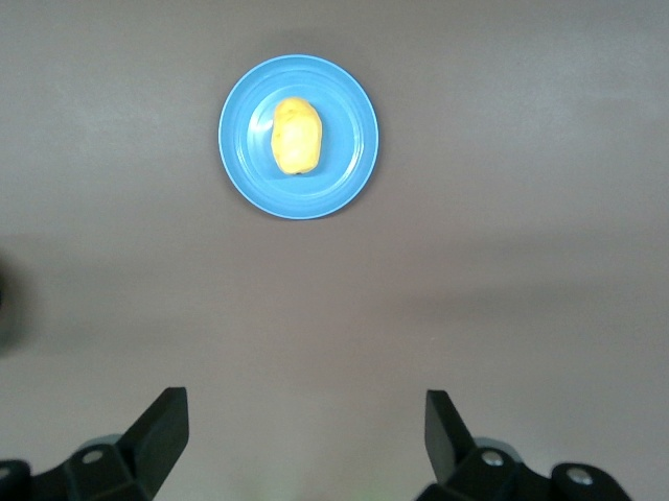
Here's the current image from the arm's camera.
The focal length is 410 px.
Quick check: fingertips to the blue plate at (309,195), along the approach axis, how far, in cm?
Roughly 37.9 centimetres.

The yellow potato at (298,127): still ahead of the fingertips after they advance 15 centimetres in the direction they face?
Yep.

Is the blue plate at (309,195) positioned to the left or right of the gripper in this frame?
Left.

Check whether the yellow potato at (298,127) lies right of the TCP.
Nope.

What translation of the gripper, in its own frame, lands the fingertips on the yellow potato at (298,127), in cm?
Left: 3.1 centimetres; up: 16.8 centimetres; forward: 32.9 centimetres.

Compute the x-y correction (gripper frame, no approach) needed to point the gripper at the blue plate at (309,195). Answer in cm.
Left: 2.1 centimetres; up: 9.0 centimetres.

